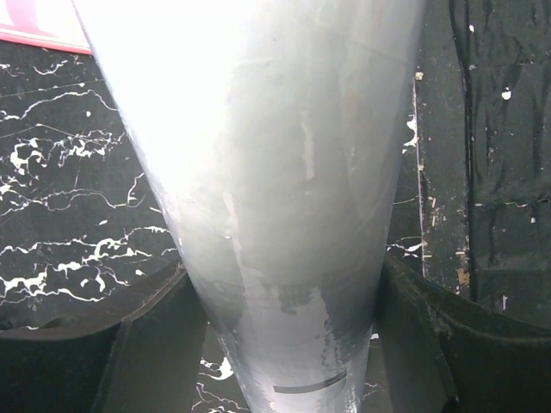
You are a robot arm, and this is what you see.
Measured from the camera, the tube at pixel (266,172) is 0.07 meters away.
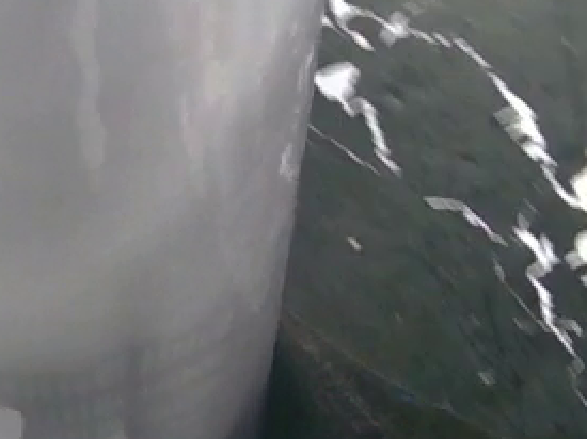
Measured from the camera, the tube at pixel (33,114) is 0.06 meters away.
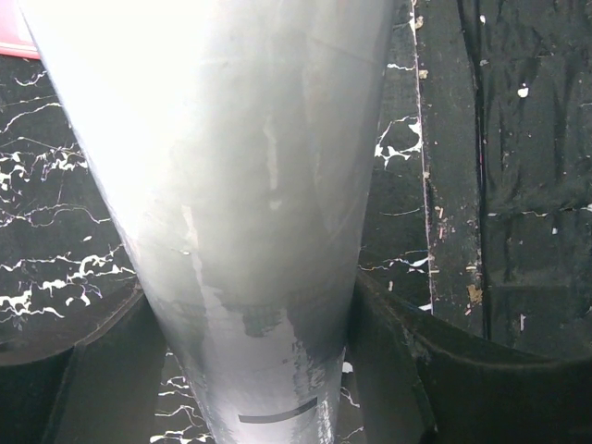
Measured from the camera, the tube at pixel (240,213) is 0.07 meters away.
